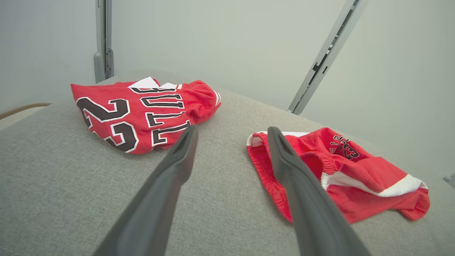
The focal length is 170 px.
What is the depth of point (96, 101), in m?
0.231
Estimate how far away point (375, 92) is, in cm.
81.0
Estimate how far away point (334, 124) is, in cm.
91.3
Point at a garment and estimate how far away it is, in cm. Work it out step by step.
Position in the image: (139, 113)
Edges: (84, 121), (216, 109)
Size in the image = √((216 − 84)² + (121 − 109)²) = 133 px
True size ≈ 19.3 cm
Depth = focal length × true size ÷ size in the image = 170 × 19.3 ÷ 133 = 24.7 cm
